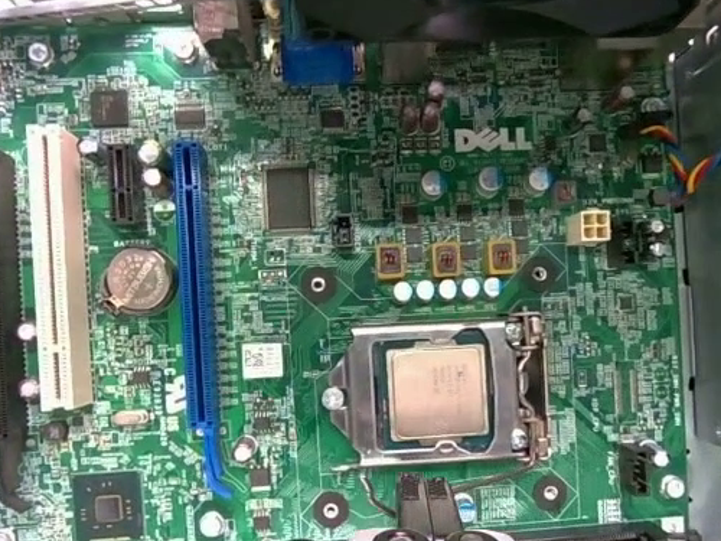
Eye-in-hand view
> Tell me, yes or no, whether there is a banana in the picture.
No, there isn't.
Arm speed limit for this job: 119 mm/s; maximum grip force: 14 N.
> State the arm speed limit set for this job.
The arm speed limit is 119 mm/s.
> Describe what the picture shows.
It shows a green Dell computer motherboard with a processor in its socket, a coin battery, expansion slots, and black gripper fingers at the bottom edge.
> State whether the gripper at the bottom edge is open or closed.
The gripper is closed, with its two dark fingers together.
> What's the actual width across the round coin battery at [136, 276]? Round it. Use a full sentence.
A gripper closing on the round coin battery at [136, 276] needs an opening of about 2 centimeters.
